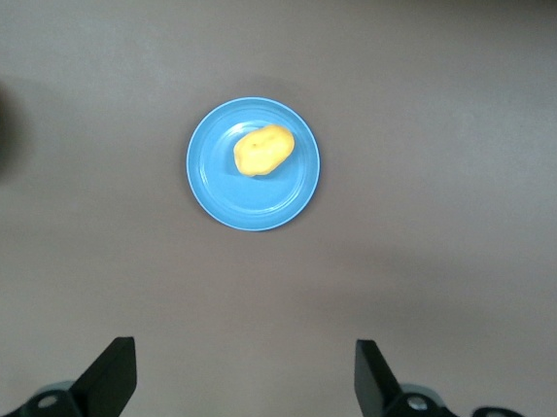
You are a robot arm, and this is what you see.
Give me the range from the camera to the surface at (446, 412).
104 millimeters.
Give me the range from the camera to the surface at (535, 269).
619 millimeters.
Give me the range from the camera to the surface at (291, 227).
600 millimeters.
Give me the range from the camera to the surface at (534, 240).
611 millimeters.
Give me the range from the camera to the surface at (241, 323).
626 millimeters.
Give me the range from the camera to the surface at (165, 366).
637 millimeters.
